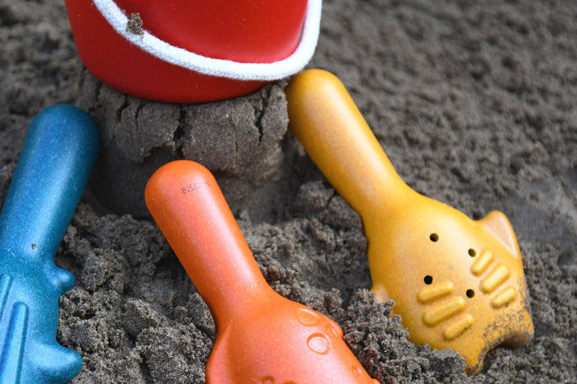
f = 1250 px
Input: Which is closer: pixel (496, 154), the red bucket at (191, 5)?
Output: The red bucket at (191, 5)
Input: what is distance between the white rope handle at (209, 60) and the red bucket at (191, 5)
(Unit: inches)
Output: 1.1 in
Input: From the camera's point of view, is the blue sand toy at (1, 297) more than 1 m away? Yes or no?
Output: No
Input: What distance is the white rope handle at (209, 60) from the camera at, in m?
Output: 0.570 m
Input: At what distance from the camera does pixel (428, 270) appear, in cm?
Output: 58.4 cm
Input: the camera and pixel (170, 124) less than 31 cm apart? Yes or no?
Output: No
